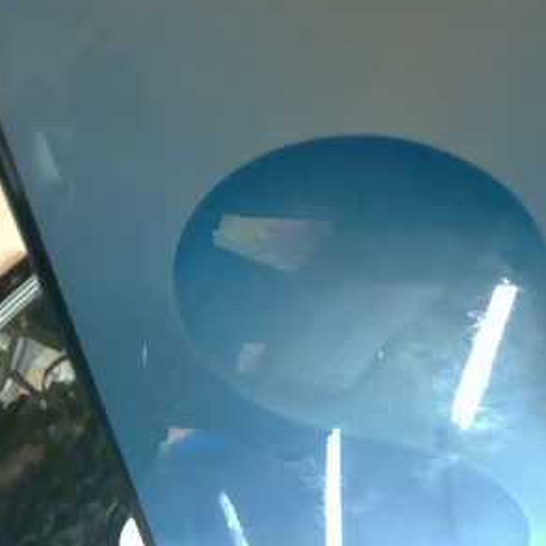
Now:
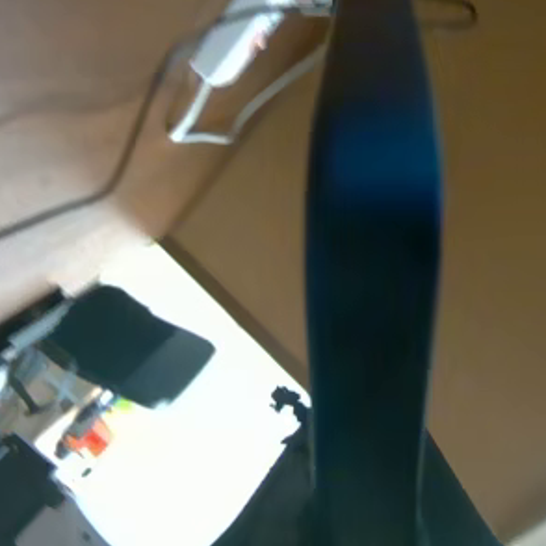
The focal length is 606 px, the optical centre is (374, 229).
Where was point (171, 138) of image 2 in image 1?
hidden
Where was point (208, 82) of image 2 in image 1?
hidden
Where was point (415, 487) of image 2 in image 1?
on the gripper
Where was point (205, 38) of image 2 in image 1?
out of view
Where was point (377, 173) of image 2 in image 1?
moved
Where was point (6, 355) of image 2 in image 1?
out of view
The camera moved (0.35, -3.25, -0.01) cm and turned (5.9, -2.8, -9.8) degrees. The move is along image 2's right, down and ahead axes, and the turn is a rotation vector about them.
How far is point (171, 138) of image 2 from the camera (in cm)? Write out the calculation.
In image 1: hidden, so can't triangulate
Depth by eye ≈ 61.9 cm
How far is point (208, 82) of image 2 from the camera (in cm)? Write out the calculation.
In image 1: hidden, so can't triangulate
Depth by eye ≈ 52.0 cm
